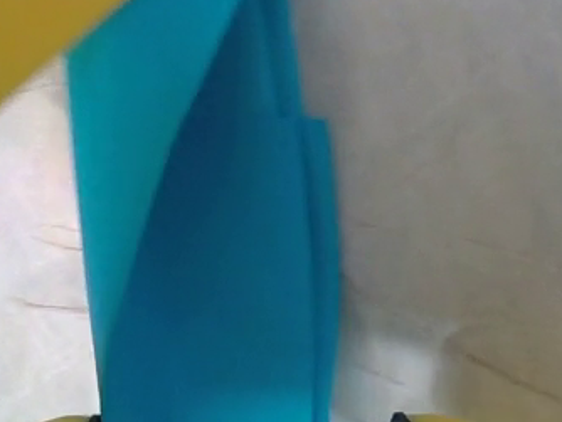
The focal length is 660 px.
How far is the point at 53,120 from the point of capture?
5.00 inches

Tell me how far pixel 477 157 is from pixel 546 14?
0.019 meters

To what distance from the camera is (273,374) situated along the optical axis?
0.348 ft

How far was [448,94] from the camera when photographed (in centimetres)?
8.3

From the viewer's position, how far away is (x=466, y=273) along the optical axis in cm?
9.0

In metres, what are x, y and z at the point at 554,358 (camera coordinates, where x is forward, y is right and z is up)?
(0.088, 0.035, -0.019)

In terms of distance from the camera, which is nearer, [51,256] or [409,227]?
[409,227]

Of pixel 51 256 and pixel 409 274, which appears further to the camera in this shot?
pixel 51 256

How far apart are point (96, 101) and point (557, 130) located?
2.55 inches

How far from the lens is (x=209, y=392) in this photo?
108 millimetres

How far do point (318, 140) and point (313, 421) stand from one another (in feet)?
0.150

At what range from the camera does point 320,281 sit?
0.101 meters

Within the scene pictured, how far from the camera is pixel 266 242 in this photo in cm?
10.0

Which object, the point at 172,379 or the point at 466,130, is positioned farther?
the point at 172,379

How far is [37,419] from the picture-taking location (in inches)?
6.72

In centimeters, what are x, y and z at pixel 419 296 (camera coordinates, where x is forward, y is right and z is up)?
(9.5, 1.9, -1.2)

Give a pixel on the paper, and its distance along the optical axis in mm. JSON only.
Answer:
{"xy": [211, 298], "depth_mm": 105}

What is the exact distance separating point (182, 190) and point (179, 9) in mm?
27
